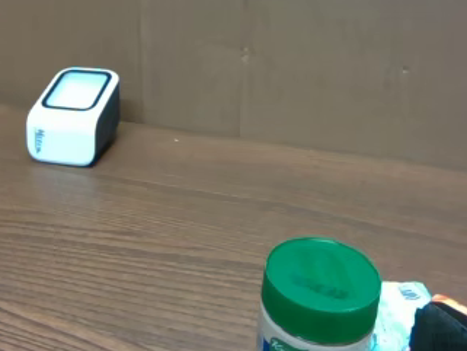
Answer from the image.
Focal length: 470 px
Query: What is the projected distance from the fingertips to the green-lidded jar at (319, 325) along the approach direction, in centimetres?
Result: Approximately 11.5 cm.
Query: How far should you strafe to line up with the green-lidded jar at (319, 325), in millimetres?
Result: About 67 mm to the right.
